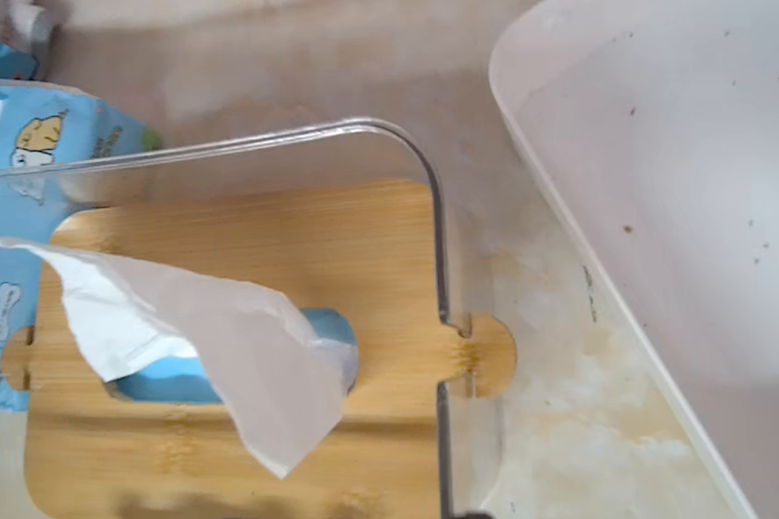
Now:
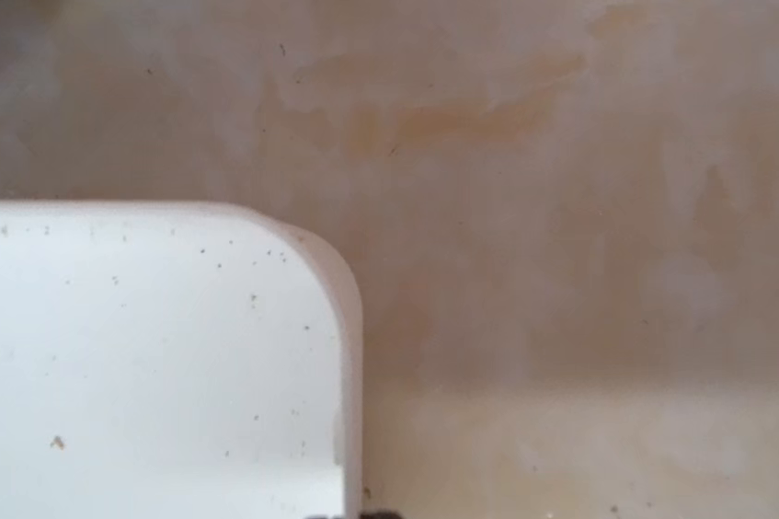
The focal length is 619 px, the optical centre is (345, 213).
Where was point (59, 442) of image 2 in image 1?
out of view
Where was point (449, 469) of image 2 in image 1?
out of view
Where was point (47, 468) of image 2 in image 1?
out of view
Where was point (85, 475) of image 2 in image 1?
out of view
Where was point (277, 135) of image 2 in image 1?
out of view
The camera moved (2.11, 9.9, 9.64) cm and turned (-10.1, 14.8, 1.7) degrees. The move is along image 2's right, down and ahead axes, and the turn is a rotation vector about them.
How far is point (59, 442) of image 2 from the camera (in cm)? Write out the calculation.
Match in image 1: out of view, so can't triangulate
Depth ~ 14.2 cm
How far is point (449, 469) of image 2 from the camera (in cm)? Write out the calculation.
Match in image 1: out of view, so can't triangulate
Depth ~ 15.4 cm
